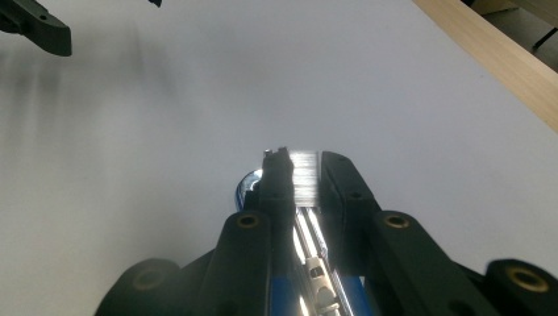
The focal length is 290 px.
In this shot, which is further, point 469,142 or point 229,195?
point 469,142

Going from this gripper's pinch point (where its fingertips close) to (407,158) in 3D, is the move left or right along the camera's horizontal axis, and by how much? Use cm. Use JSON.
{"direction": "right", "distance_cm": 8.8}

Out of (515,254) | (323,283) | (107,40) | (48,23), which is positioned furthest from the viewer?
(107,40)

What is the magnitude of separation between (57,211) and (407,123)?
269 mm

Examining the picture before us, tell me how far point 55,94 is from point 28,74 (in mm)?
49

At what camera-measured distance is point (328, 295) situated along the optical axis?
97 mm

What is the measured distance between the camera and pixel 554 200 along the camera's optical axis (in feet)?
0.638

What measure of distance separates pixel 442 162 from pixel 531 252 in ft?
0.243

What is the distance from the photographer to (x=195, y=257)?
0.175 metres

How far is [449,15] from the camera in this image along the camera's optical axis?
14.76 inches

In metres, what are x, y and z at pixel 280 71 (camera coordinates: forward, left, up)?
(0.275, -0.002, 0.083)

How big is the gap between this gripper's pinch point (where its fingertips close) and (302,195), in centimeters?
2.1

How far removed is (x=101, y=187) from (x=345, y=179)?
7.44 inches

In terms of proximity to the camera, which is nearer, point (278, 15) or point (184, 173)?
point (184, 173)

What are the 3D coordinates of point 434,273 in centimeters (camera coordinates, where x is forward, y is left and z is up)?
(5.3, -2.9, -2.1)

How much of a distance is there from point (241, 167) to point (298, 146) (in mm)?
47

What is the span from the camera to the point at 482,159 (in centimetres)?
21.4

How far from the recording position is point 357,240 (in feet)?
0.250

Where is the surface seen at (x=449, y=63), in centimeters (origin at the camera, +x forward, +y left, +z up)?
(28.1, -16.9, 9.3)

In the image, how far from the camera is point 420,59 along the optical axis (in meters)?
0.285

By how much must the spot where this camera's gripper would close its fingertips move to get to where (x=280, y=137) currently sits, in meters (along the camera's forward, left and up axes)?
(0.116, 0.007, 0.022)

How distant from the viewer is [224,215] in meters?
0.190

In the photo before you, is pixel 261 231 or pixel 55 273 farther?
pixel 55 273

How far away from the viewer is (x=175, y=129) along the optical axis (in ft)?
0.767

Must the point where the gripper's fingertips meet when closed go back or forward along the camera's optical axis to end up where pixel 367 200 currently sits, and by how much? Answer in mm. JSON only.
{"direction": "back", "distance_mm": 38}

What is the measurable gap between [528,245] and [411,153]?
90mm

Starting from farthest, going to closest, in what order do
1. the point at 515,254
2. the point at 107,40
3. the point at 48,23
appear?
the point at 107,40 > the point at 515,254 > the point at 48,23
